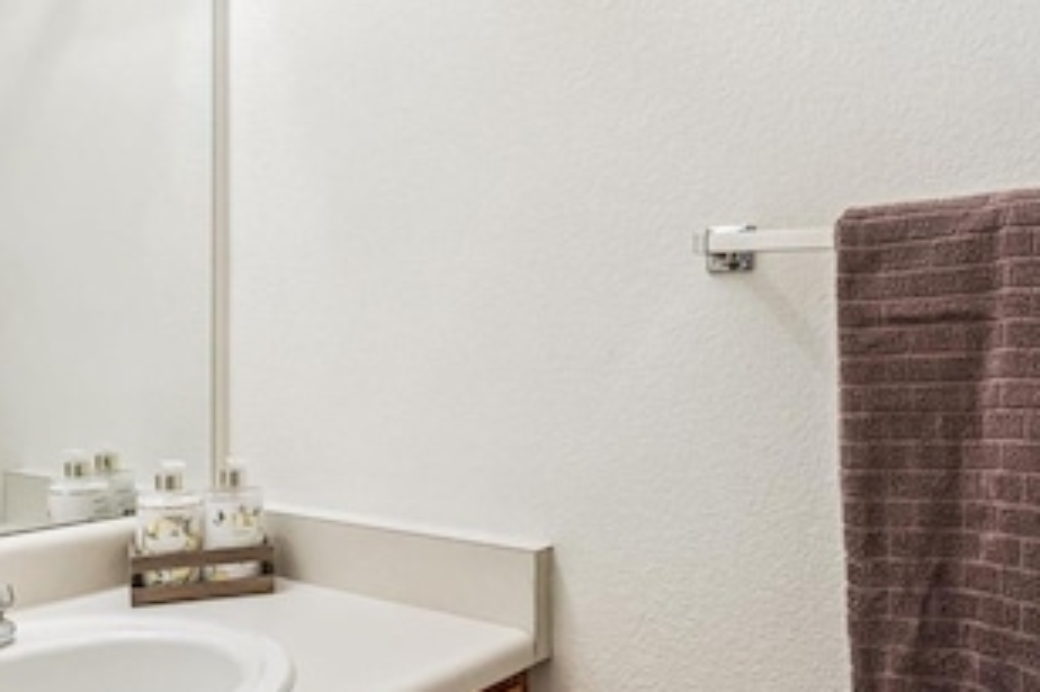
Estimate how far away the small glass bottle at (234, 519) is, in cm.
126.3
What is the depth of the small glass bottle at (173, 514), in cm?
125.1
